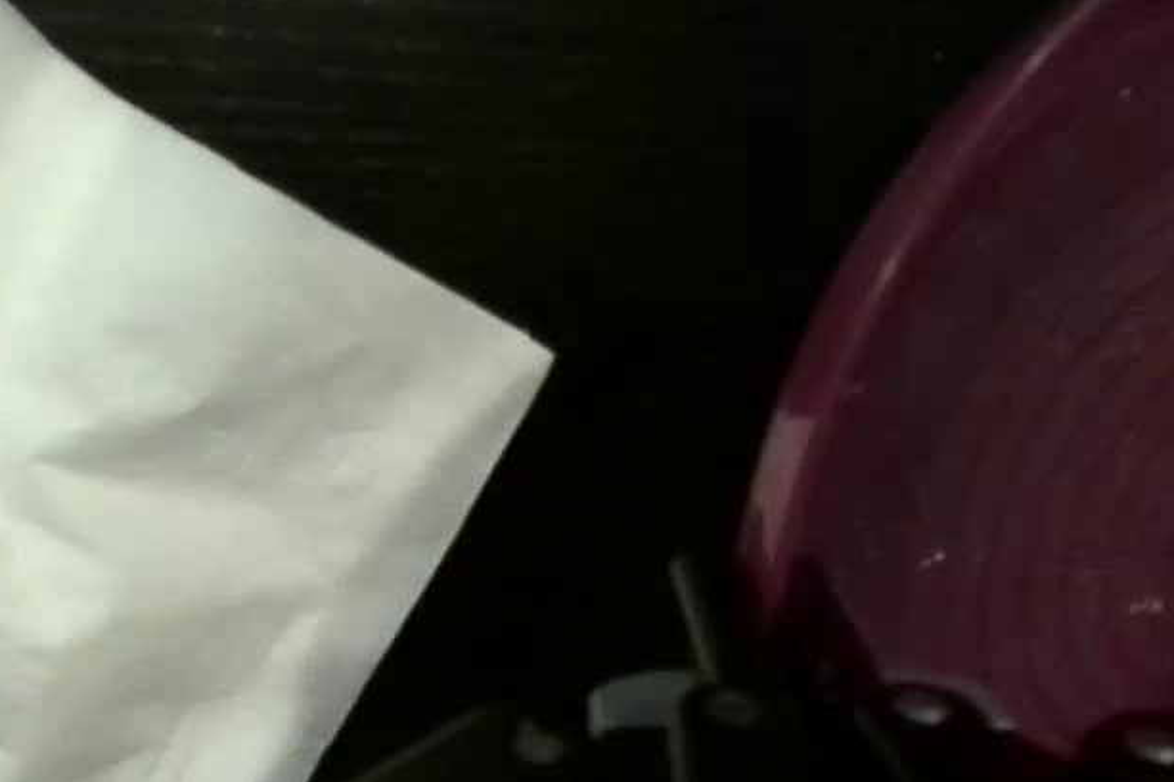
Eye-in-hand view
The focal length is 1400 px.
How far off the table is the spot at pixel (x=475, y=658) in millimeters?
0 millimeters.
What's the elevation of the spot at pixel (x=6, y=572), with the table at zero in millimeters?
16 millimeters.
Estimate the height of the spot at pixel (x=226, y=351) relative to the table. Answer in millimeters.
19 millimeters.
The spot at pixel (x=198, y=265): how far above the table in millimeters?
19 millimeters.
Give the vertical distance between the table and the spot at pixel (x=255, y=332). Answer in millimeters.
20 millimeters.
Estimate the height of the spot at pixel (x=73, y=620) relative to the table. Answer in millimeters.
19 millimeters.
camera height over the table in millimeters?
243 millimeters.
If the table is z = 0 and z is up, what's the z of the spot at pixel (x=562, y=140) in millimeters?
0 millimeters.
